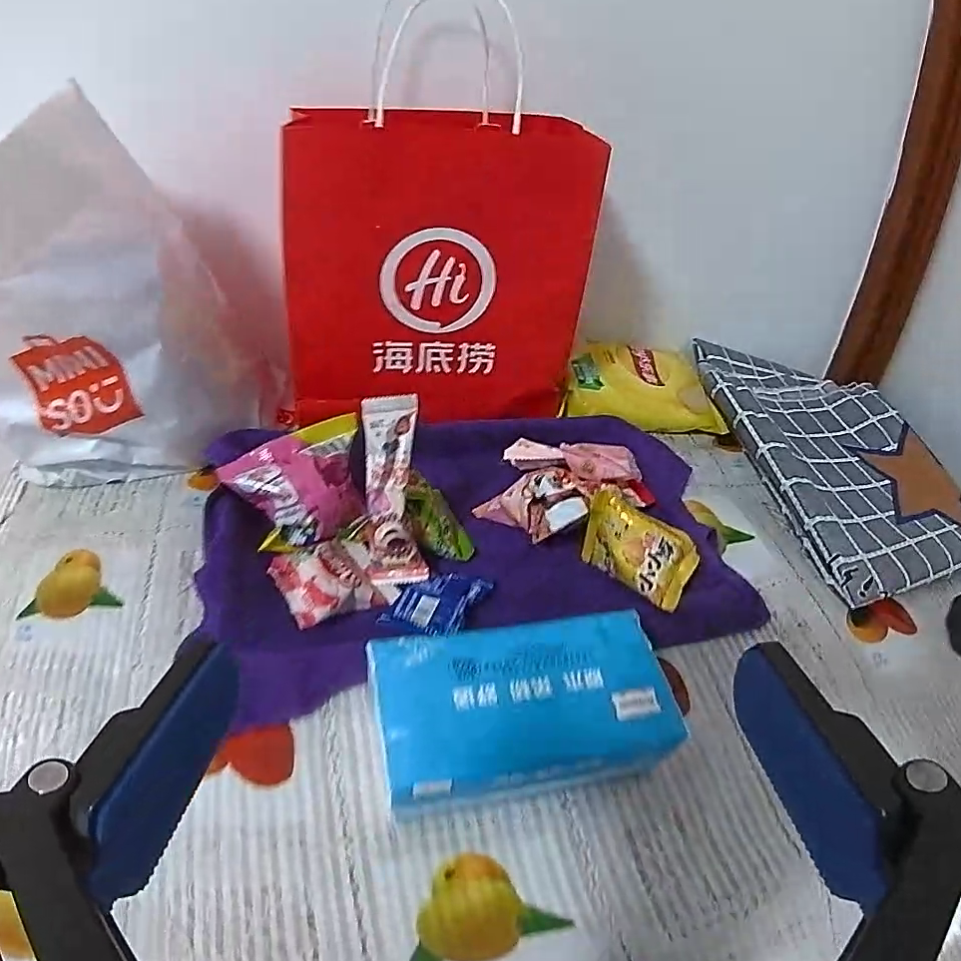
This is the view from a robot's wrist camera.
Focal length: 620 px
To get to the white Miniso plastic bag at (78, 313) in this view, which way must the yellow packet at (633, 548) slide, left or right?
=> left
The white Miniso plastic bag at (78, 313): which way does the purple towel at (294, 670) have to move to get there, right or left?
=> left
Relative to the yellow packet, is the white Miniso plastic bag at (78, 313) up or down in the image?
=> up
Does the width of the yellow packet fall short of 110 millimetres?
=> yes
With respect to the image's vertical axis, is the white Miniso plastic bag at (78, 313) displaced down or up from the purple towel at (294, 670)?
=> up
